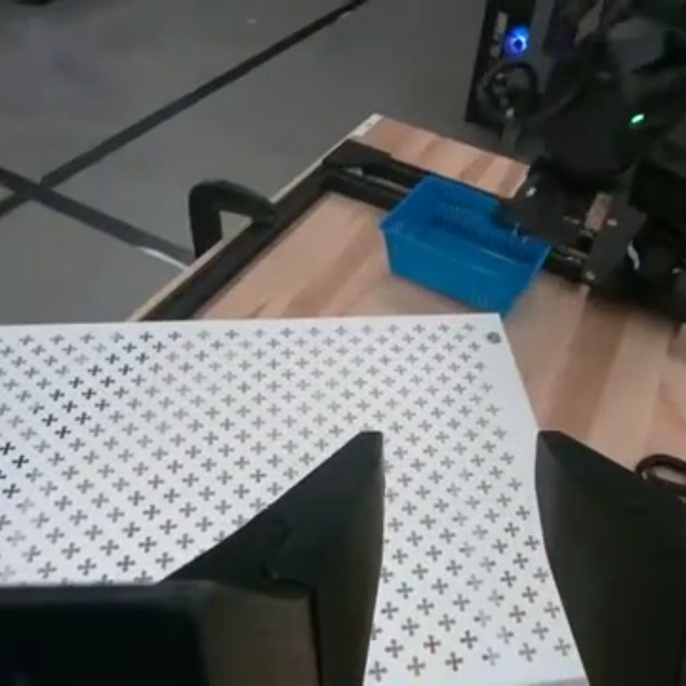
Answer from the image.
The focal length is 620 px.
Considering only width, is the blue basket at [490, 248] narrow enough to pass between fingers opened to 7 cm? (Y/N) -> N.
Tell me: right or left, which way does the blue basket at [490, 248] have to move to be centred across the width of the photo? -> left
